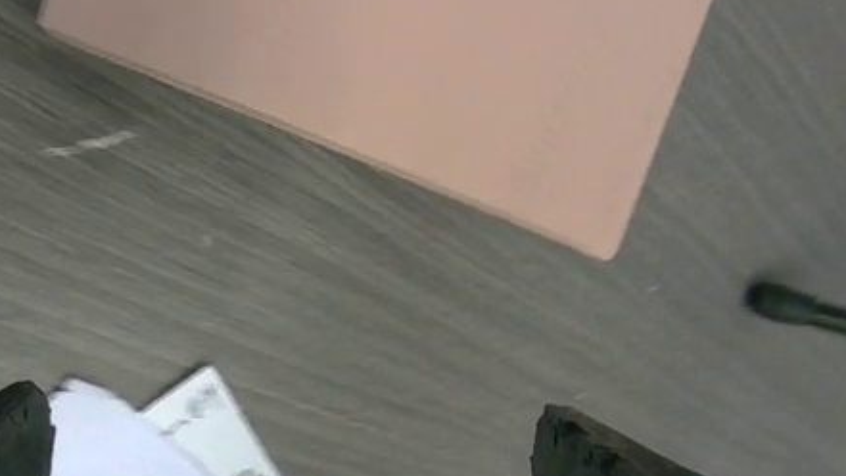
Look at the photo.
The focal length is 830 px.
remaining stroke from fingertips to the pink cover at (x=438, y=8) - 13.9 cm
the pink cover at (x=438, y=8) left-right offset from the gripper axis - right: 4.0 cm
